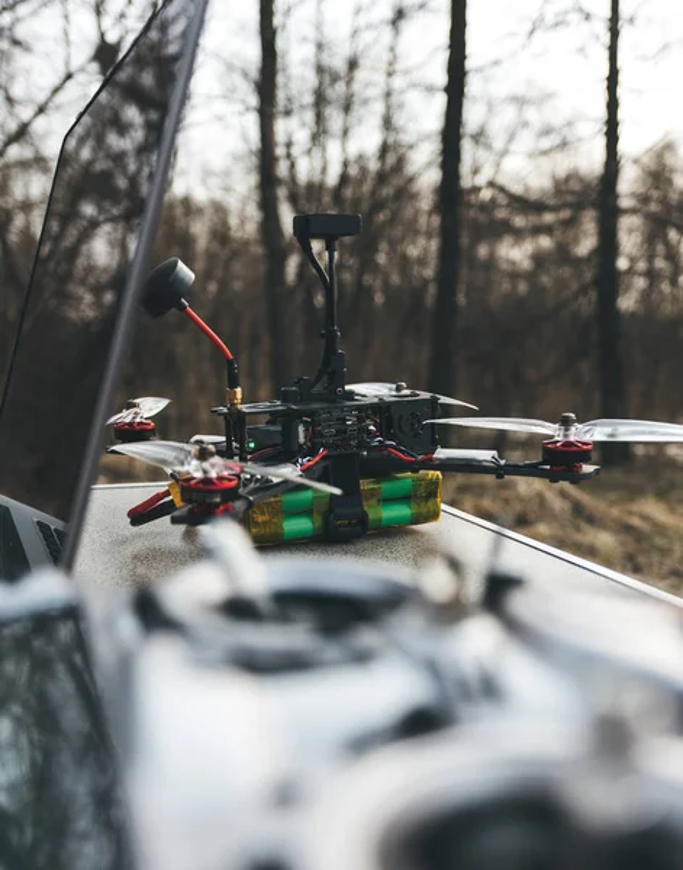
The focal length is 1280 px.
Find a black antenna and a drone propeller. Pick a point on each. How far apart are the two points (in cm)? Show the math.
Black antenna: at (328, 280), depth ≈ 93.9 cm
Drone propeller: at (210, 464), depth ≈ 70.7 cm
Gap across the image ≈ 14.4 cm
Depth gap = 93.9 - 70.7 = 23.2 cm
Straight-line distance = √(gap across the image² + depth gap²) = √(14.4² + 23.2²) = 27.3 cm
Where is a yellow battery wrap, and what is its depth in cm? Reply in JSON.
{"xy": [374, 500], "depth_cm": 96.3}
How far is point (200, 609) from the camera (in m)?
0.49
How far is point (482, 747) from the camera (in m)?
0.44
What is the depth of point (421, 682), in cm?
46.5
